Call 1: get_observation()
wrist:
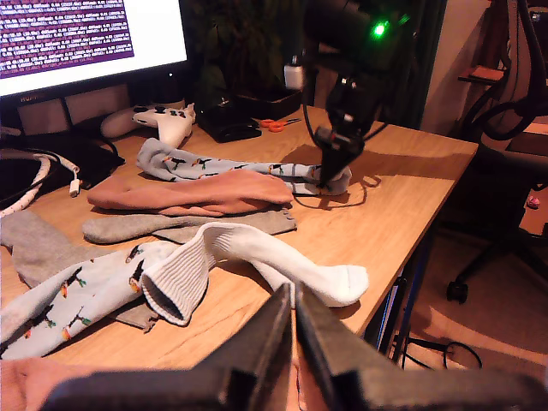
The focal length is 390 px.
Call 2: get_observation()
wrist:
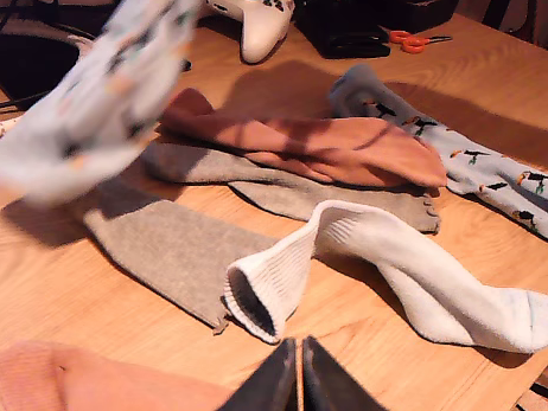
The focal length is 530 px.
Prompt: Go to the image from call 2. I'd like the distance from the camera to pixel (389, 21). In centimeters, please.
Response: ~72.4 centimeters

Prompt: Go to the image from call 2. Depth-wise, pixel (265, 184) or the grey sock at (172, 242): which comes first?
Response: the grey sock at (172, 242)

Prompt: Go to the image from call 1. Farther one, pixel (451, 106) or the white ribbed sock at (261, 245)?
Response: pixel (451, 106)

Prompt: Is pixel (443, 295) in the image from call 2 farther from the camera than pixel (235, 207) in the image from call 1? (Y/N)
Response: N

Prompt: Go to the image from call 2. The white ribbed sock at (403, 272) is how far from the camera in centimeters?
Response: ~33.1 centimeters

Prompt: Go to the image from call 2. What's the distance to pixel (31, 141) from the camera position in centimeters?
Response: ~31.6 centimeters

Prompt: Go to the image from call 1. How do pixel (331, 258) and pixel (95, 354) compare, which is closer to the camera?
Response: pixel (95, 354)

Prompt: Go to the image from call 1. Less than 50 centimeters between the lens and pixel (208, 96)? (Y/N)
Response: N

